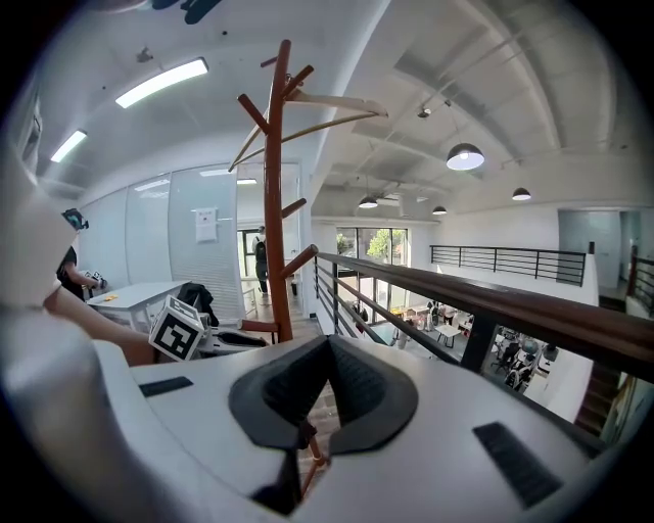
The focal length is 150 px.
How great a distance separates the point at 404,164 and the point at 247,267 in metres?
5.005

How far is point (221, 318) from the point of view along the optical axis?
6.590 ft

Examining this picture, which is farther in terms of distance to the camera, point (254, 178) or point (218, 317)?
point (254, 178)

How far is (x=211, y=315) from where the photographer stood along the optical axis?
111.6 centimetres

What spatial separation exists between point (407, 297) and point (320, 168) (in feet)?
18.729

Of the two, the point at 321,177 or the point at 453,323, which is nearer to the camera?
the point at 321,177

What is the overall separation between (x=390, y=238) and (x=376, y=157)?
317.7 centimetres

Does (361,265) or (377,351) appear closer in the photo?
(377,351)

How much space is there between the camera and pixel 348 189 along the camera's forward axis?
487.2 centimetres

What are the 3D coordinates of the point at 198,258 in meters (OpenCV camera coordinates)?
(-1.874, -0.017, 1.852)

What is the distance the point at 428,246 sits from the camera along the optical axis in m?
5.751

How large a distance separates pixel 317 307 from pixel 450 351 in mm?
2150

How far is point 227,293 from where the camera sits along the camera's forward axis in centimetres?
200.5

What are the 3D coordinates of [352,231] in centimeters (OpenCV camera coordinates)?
(84.1, -102.9, 542.7)

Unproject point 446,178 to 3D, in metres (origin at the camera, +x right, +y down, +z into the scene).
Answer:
(3.700, -2.583, 3.841)

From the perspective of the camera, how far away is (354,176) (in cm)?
426.3

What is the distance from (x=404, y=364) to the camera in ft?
0.219

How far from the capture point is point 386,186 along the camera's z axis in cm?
467.3

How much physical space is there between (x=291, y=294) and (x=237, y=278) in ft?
5.741

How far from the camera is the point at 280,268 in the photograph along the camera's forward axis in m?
0.272

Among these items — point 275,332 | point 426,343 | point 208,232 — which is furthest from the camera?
point 208,232

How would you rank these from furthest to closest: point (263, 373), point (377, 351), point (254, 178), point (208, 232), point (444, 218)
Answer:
point (444, 218), point (254, 178), point (208, 232), point (377, 351), point (263, 373)

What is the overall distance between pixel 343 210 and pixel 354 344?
5.157 metres
